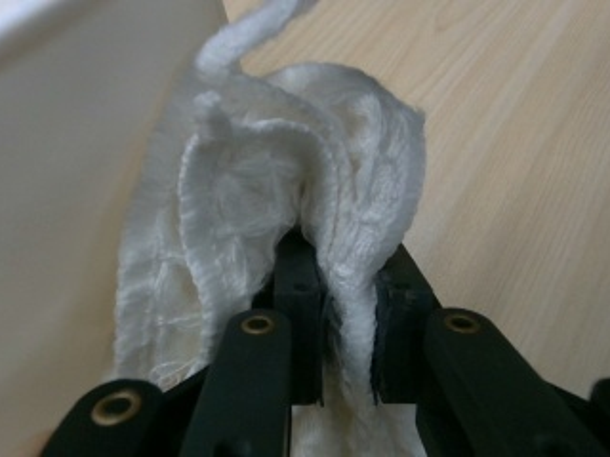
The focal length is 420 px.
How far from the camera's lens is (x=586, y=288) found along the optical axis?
0.557ft

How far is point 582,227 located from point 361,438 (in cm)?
15.3

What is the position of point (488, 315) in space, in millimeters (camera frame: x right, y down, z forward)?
(76, 36, 170)

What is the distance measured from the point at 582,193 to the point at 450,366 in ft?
0.56

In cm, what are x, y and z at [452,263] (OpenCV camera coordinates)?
(6.5, 1.6, 18.3)

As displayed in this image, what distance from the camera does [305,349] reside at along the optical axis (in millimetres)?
79

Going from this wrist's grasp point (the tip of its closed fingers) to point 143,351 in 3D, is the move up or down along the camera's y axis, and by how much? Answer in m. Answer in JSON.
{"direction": "down", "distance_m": 0.023}

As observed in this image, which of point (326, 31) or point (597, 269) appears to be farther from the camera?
point (326, 31)

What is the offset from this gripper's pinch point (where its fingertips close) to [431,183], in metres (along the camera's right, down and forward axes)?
(0.054, -0.030, 0.091)

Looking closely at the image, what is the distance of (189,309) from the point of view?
0.320ft

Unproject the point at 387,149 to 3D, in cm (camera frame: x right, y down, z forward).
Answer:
(1.7, -1.6, 8.3)

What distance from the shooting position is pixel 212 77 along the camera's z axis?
89 mm

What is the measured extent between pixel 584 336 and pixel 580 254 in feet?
0.12

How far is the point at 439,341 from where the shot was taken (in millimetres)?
66

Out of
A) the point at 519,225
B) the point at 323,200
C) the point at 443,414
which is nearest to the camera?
the point at 443,414

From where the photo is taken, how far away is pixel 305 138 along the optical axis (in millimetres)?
87

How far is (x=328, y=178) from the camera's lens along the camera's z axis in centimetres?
8.7

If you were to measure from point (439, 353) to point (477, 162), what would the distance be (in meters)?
0.16

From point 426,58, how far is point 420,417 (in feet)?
0.74

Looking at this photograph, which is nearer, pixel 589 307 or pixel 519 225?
pixel 589 307

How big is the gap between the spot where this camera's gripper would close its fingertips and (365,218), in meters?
0.03

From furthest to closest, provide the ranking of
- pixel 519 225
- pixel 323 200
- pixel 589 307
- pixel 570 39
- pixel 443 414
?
1. pixel 570 39
2. pixel 519 225
3. pixel 589 307
4. pixel 323 200
5. pixel 443 414

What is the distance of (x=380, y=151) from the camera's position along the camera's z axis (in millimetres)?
83

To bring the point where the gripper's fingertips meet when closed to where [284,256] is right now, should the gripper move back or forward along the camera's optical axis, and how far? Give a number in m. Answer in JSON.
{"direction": "back", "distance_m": 0.023}

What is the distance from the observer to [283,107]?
0.288 ft

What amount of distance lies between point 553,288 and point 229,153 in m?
0.15

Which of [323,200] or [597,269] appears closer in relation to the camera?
[323,200]
